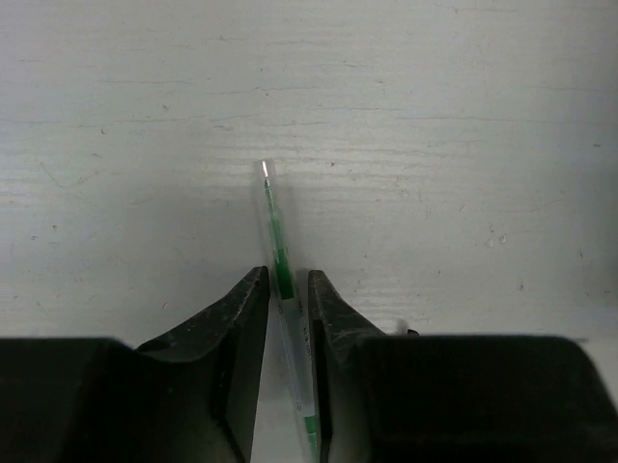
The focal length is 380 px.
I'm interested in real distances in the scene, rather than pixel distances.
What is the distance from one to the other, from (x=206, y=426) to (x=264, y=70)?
124 millimetres

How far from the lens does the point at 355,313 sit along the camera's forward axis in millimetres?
97

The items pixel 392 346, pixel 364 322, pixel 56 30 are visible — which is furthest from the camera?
pixel 56 30

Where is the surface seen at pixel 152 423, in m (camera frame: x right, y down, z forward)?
(-0.018, 0.023, 0.045)

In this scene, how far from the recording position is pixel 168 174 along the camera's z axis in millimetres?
143

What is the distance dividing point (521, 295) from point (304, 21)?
14.4cm

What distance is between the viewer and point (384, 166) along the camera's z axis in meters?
0.151

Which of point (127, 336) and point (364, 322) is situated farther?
point (127, 336)

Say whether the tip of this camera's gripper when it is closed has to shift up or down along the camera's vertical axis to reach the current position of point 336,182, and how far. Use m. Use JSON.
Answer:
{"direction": "up", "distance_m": 0.037}

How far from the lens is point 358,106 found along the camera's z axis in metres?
0.148

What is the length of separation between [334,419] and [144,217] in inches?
4.46

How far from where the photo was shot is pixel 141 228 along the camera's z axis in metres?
0.144

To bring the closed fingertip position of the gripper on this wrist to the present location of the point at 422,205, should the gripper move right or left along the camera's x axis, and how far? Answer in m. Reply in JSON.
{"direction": "right", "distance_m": 0.054}

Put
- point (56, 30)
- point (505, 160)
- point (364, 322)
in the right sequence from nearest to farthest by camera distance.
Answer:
point (364, 322) → point (56, 30) → point (505, 160)

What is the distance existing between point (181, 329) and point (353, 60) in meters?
0.118

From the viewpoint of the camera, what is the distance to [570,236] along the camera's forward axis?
0.531 feet

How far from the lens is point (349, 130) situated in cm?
14.9

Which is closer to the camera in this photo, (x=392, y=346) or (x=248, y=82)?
(x=392, y=346)

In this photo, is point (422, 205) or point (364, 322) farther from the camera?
point (422, 205)

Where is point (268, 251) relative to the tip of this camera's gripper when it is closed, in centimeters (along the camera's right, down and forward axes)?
(-0.8, -1.0, 0.0)

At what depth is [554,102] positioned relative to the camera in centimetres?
15.6

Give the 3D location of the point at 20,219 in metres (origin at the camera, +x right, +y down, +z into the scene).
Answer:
(-0.105, -0.006, 0.140)

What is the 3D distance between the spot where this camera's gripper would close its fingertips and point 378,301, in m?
0.039

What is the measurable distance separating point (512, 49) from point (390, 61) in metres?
0.051

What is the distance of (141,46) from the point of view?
0.139 meters

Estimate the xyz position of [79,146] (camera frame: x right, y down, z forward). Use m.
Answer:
(-0.082, -0.033, 0.139)

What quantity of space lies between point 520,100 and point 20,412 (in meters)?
0.182
